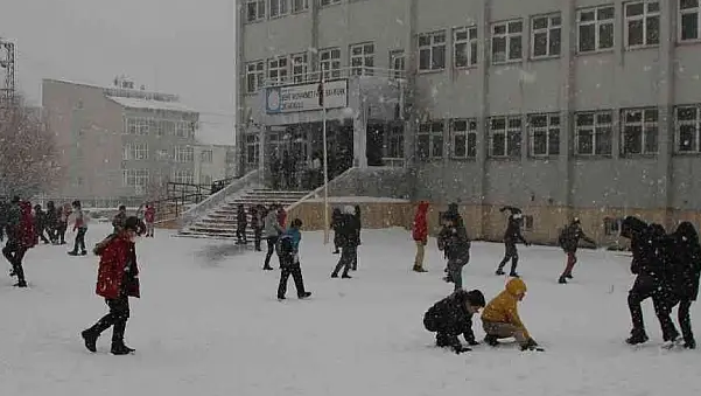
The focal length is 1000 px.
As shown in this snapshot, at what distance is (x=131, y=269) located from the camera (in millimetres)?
11791

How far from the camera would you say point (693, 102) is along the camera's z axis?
3108 cm

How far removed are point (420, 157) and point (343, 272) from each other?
57.4 ft

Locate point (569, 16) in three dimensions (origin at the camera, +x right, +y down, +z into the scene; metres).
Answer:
(7.26, -6.02, 34.24)

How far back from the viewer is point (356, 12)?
42.1 meters

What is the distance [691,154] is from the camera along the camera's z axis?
31.2 meters

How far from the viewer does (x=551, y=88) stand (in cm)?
3518

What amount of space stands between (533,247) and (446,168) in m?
5.82

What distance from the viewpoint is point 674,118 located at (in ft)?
104

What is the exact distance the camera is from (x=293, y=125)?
4339 cm

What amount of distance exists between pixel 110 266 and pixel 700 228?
901 inches

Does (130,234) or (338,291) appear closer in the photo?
(130,234)

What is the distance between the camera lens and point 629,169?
3274 centimetres

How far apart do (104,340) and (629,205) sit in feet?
76.1

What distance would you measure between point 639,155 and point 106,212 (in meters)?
49.0

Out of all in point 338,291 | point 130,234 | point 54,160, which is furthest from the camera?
point 54,160

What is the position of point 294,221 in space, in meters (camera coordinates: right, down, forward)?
(-1.09, 0.45, 19.25)

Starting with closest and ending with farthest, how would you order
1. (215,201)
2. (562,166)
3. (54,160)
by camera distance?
(562,166), (215,201), (54,160)

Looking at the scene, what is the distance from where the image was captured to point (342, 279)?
2242cm

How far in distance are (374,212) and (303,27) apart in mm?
10987

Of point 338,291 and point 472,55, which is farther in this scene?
point 472,55

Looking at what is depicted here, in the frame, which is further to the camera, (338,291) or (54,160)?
(54,160)

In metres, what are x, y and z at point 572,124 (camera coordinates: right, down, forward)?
(7.41, -2.46, 34.47)
